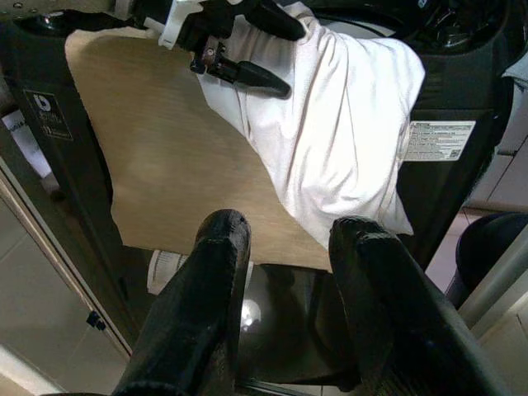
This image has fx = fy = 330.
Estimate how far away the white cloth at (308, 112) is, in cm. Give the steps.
Real size ≈ 19.0 cm
Edges: (300, 224), (315, 19)
Size in the image = √((315 - 300)² + (224 - 19)²) = 206 px
Depth = focal length × real size / size in the image = 330 × 19.0 / 206 = 30.4 cm
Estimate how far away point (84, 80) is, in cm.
34.4
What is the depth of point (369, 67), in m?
0.29
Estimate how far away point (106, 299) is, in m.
0.65
